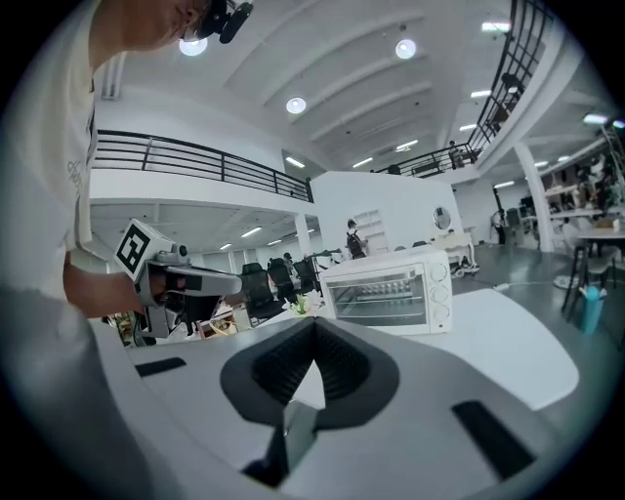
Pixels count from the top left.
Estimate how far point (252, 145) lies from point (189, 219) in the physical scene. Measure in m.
2.64 meters

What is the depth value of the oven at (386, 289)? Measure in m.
0.64 meters

